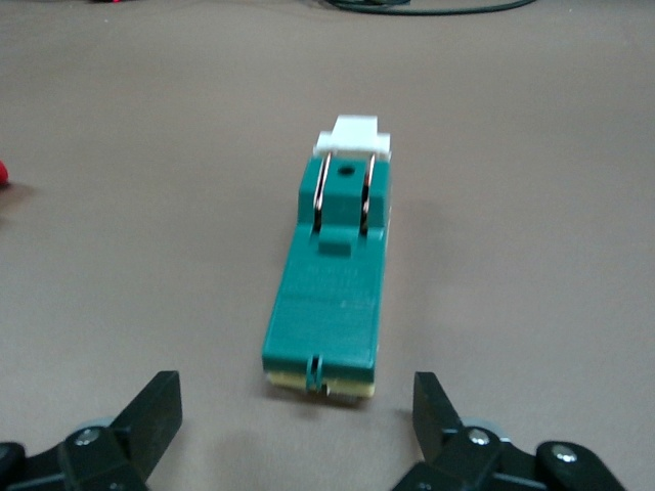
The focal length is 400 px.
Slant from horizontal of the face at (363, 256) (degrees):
0
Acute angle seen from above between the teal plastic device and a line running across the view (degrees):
80
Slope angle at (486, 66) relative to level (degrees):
0
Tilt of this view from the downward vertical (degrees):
43
